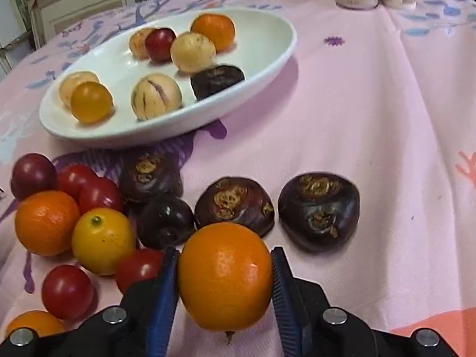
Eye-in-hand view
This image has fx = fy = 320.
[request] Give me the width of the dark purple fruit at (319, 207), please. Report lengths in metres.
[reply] 0.041 metres, roughly.
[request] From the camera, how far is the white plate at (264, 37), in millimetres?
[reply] That's 300 millimetres.
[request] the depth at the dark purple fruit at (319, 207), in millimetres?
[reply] Close to 145 millimetres.
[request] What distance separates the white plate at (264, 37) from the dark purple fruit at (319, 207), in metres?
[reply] Approximately 0.219 metres.
